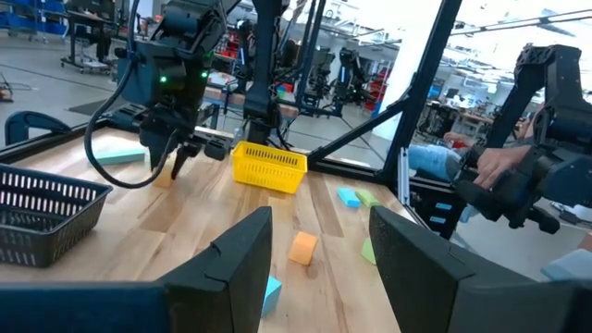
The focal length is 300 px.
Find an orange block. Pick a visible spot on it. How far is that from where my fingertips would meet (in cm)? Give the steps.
Where the fingertips would meet: pixel (326, 221), depth ≈ 11.0 cm
Orange block: pixel (305, 240), depth ≈ 40.6 cm
Forward = object depth - fingertip depth = 40.6 - 11.0 = 29.6 cm
Right of the fingertips ≈ 0.0 cm
Down from the fingertips ≈ 7.8 cm
Total distance = √(forward² + right² + down²) = √(29.6² + 0.0² + 7.8²) = 30.6 cm
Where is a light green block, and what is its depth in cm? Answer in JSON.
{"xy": [364, 252], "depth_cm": 46.4}
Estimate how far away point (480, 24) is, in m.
3.881
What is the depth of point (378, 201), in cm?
68.5
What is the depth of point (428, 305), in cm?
6.9
